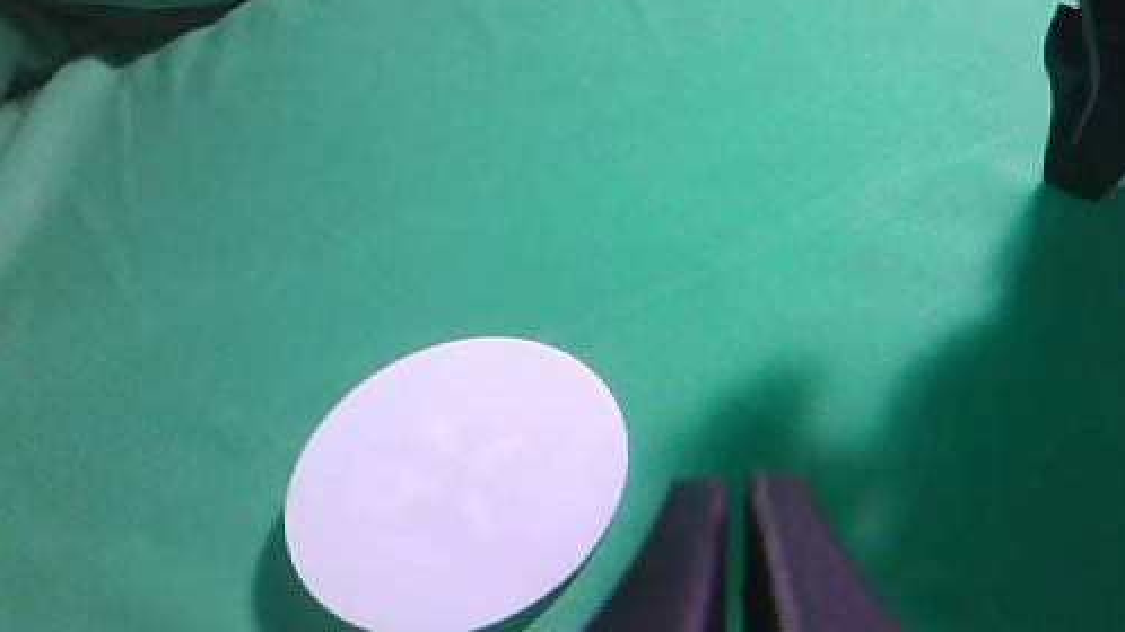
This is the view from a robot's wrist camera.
Q: Quick check: the round white plate wider than 0.2 m?
A. No B. Yes
A: A
